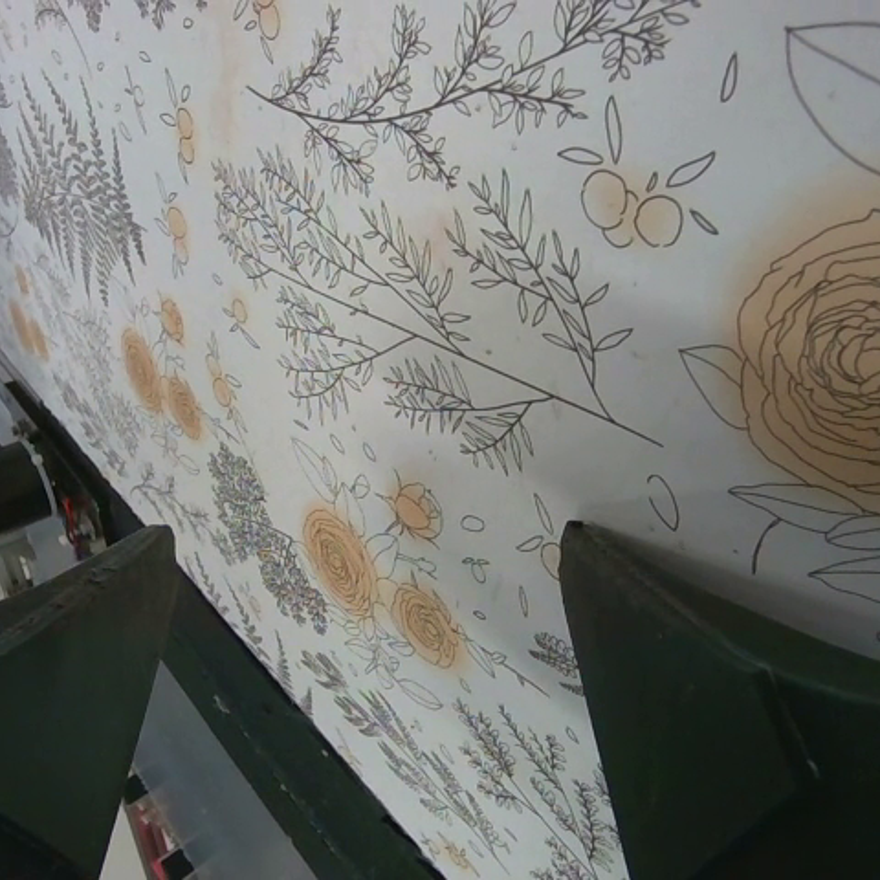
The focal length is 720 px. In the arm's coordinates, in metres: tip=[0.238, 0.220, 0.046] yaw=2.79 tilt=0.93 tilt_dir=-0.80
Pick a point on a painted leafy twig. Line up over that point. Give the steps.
Painted leafy twig: at (523, 87)
Going straight down, the gripper lands at: (483, 484)
Error right in the image ≈ 0.004 m
Error up in the image ≈ 0.083 m
Image right, in the arm's axes = (cos(yaw), sin(yaw)) = (cos(2.79), sin(2.79)) = (-0.939, 0.344)
Image up, in the arm's axes = (-sin(yaw), cos(yaw)) = (-0.344, -0.939)
Move = error right · image right + error up · image up = 0.004 · (-0.939, 0.344) + 0.083 · (-0.344, -0.939) = (-0.032, -0.077) m
New position = tip + move = (0.238, 0.220) + (-0.032, -0.077) = (0.206, 0.143) m
Length of the move = √((-0.032)² + (-0.077)²) = 0.083 m
Lined up before the move (within 0.02 m)? 0.083 ≥ 0.02, so no
